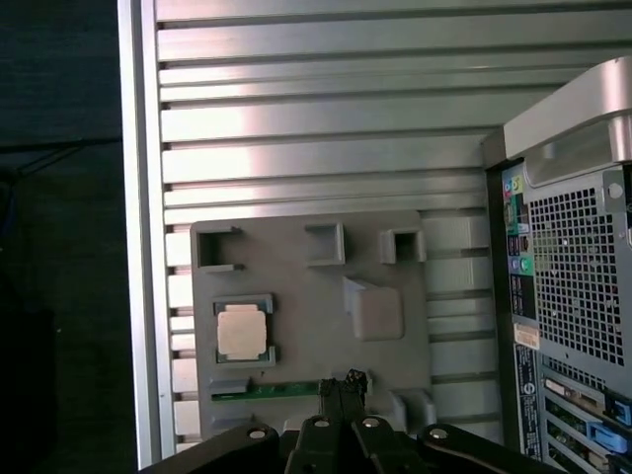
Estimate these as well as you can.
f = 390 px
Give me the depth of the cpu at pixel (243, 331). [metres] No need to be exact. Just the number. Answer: 0.35
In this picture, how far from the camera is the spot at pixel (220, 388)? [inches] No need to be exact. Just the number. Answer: 13
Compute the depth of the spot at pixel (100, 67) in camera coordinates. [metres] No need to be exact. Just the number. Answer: 1.22
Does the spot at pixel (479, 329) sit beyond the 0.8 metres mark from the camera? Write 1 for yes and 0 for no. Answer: 0
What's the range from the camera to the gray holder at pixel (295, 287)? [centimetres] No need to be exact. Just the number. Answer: 37
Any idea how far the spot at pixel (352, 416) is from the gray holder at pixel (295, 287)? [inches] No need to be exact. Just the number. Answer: 10
